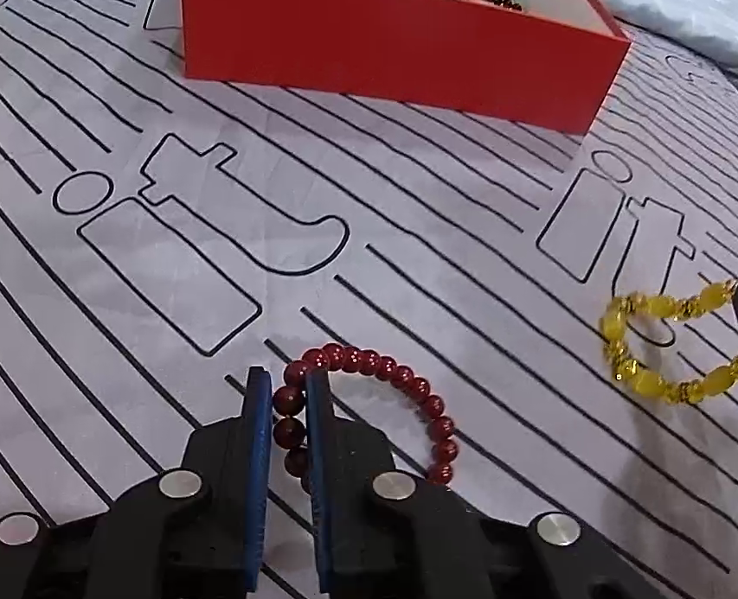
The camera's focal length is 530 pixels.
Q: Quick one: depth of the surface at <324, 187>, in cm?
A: The depth is 22.0 centimetres.
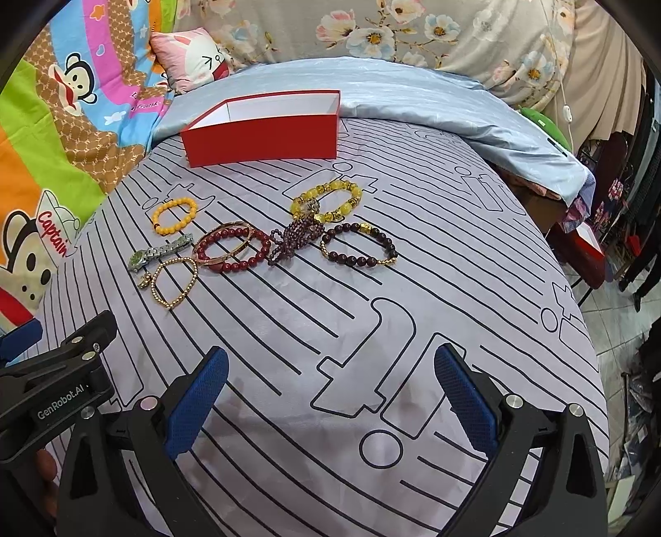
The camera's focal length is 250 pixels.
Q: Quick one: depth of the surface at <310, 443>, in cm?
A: The depth is 12.8 centimetres.
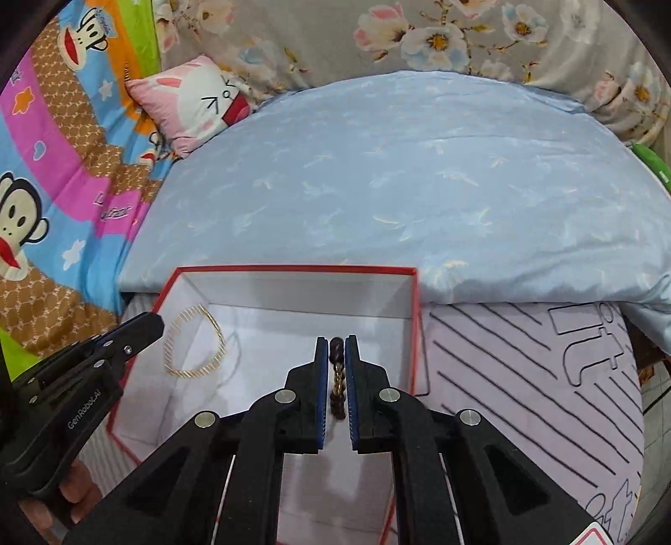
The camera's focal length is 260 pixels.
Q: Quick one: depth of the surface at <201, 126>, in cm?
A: The depth is 59.8 centimetres.
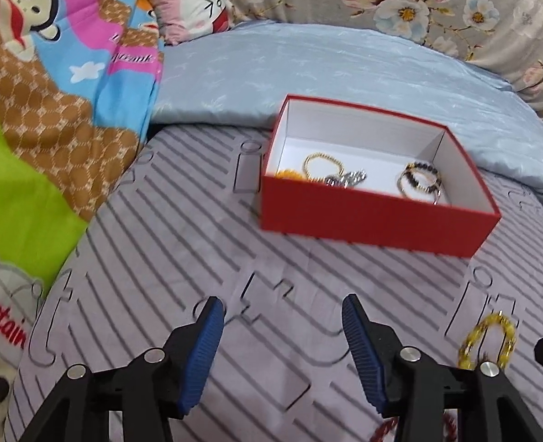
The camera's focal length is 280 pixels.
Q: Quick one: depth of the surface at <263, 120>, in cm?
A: The depth is 37.3 centimetres.
